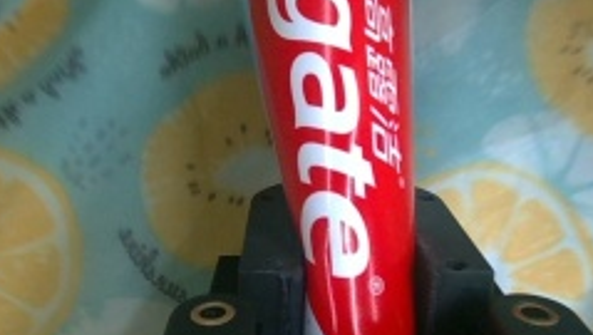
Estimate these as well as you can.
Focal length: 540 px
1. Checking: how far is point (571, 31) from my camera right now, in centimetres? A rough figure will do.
Approximately 13 centimetres.
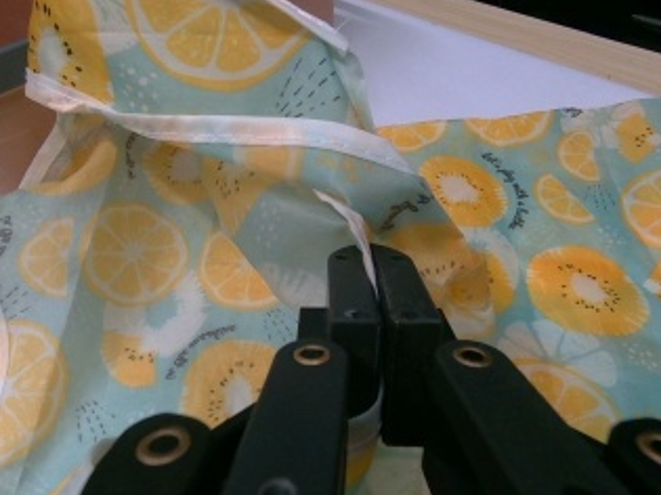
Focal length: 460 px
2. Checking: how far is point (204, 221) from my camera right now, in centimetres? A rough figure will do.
Approximately 21 centimetres.
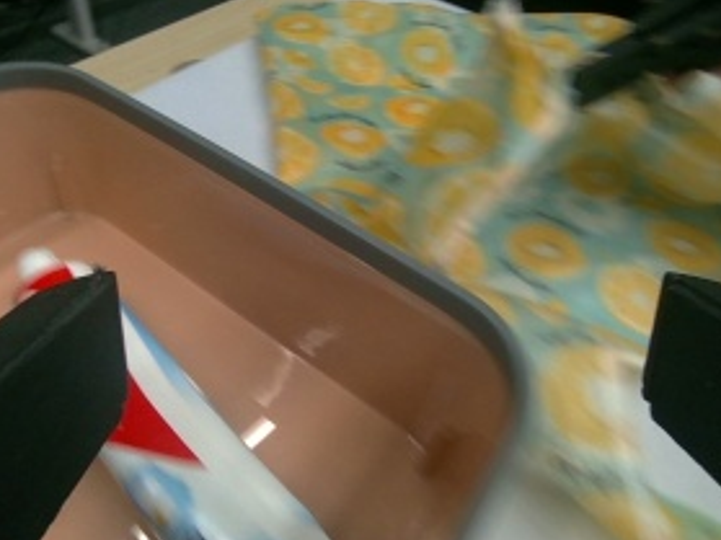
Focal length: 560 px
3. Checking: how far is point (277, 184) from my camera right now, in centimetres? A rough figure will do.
Approximately 22 centimetres.
